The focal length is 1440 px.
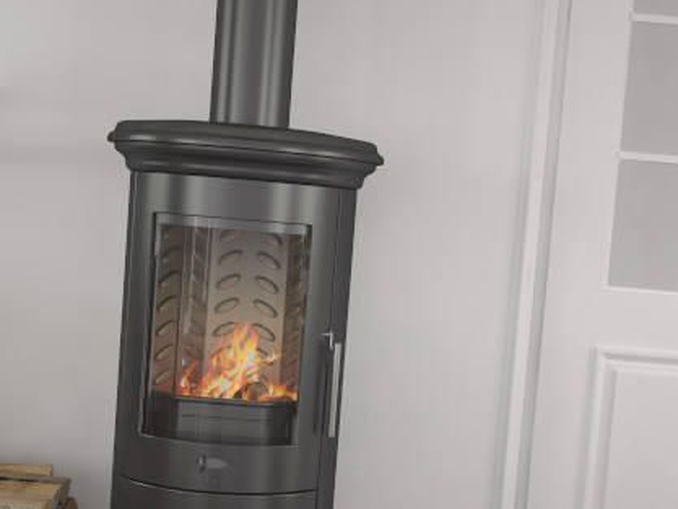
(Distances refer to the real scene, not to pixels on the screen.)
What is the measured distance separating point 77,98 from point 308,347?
36.7 inches

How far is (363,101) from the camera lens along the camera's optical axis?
11.0 ft

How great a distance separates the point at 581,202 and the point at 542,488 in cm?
68

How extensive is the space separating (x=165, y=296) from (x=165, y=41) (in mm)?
794

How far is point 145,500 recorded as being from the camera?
9.28 feet

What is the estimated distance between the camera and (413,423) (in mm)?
3359

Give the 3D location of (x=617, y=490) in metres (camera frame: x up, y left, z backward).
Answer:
(-0.56, -0.66, -3.34)

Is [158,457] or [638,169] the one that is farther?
[638,169]

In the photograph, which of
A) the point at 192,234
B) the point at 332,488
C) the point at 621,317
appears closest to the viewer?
the point at 192,234

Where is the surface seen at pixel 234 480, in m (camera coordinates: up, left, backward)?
(-0.44, 0.20, -2.78)

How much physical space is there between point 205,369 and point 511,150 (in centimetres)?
97

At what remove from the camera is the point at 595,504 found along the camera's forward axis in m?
3.35

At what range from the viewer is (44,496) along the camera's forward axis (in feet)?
9.42

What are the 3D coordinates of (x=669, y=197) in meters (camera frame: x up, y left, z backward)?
(0.13, -0.77, -3.34)

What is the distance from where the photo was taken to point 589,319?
11.0ft

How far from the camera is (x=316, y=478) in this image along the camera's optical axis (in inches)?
113

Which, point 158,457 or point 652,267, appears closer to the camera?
point 158,457

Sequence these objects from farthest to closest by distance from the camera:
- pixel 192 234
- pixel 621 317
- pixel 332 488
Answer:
pixel 621 317, pixel 332 488, pixel 192 234

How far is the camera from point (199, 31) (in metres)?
3.36

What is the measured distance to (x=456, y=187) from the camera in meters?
3.34

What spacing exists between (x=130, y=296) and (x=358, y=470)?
0.79m

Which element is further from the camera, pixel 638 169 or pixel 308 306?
pixel 638 169

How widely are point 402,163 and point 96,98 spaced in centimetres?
71
